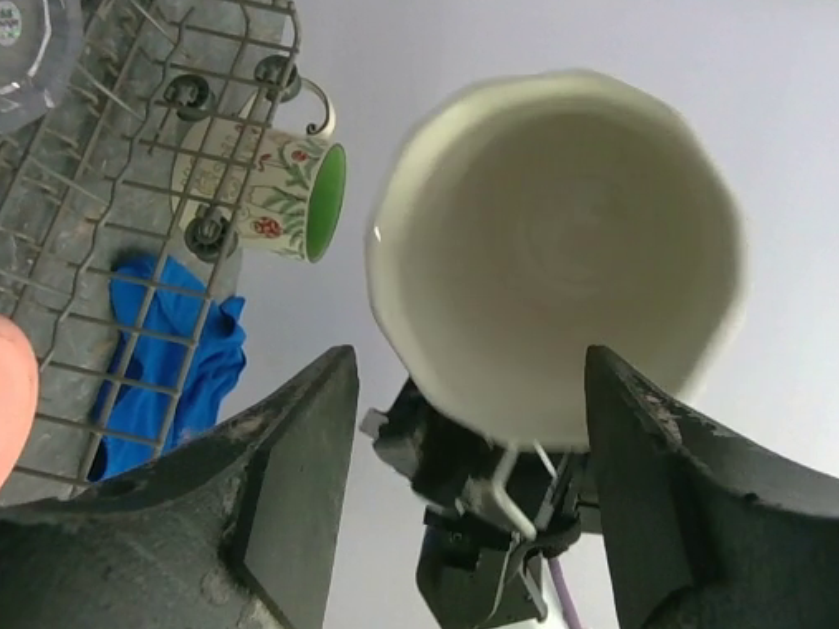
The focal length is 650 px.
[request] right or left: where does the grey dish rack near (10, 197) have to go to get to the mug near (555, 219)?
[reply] Right.
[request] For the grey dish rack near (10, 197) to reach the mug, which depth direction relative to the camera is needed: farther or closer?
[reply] Closer.
